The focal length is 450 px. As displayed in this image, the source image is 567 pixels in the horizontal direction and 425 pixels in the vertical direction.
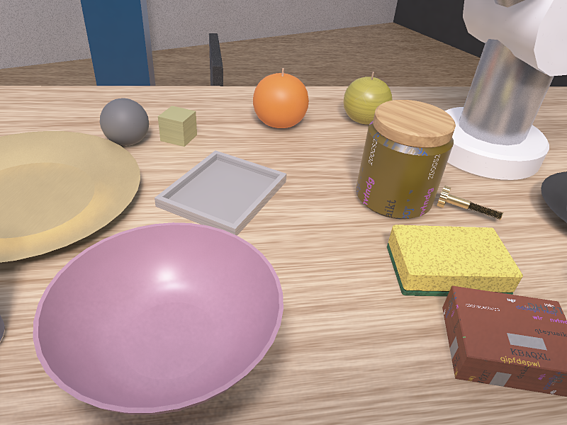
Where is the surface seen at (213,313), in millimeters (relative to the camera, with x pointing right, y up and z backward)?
(-56, -81, -361)

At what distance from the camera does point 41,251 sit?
38.2 centimetres

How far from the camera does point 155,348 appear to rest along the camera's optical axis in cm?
33.2

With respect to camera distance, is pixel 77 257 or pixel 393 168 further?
pixel 393 168

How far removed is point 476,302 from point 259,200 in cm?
22.8

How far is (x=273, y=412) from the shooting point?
30.4 cm

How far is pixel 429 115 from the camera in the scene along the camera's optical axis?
0.451 metres

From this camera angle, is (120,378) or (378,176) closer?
(120,378)

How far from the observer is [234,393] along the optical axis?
31.3cm

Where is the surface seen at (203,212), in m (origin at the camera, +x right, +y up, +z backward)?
(-0.082, 0.000, -0.464)

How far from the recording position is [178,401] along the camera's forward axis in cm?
28.7

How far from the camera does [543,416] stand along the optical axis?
316mm

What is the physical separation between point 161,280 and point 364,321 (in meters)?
0.171

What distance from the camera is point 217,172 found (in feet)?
1.717

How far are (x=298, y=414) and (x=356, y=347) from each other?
0.073 metres

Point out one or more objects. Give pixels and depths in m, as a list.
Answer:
- box (507,340): 0.329 m
- ball (124,122): 0.524 m
- bowl (158,318): 0.354 m
- block (177,125): 0.554 m

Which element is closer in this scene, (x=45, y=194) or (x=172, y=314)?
(x=172, y=314)

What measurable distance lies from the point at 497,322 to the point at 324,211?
7.99 inches
